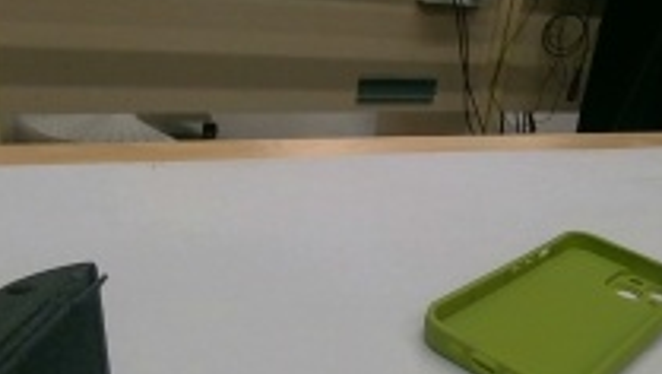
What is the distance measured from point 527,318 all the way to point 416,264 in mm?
68

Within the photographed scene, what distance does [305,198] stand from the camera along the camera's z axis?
423 millimetres

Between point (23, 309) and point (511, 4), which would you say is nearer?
point (23, 309)

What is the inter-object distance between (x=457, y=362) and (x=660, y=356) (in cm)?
9.8

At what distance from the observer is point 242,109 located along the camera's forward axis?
1579mm

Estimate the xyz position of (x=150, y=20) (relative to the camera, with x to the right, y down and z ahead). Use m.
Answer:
(-0.362, -0.332, 1.428)

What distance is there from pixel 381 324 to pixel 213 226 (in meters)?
0.118

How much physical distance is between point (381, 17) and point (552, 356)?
1399 millimetres

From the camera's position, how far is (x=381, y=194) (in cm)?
44.0

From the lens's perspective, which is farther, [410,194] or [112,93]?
[112,93]

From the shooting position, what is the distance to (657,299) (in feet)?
1.122

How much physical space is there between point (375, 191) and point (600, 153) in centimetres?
24.3

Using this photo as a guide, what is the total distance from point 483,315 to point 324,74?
4.421 ft

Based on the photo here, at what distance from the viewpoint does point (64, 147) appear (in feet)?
1.677

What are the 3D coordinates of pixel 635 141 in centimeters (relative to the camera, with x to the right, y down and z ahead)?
(31.2, -4.7, 70.2)

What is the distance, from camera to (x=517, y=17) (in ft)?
5.700

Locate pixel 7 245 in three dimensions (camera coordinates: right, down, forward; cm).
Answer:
(-15.3, 2.8, 32.9)

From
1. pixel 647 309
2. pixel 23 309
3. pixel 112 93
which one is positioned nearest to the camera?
pixel 23 309

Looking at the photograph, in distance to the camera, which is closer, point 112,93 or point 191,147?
point 191,147

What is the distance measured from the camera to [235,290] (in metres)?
0.315

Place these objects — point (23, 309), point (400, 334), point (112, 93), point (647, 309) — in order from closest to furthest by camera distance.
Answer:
point (23, 309) < point (400, 334) < point (647, 309) < point (112, 93)

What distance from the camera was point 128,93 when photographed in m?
1.471

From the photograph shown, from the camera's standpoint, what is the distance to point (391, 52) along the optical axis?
165.2 cm
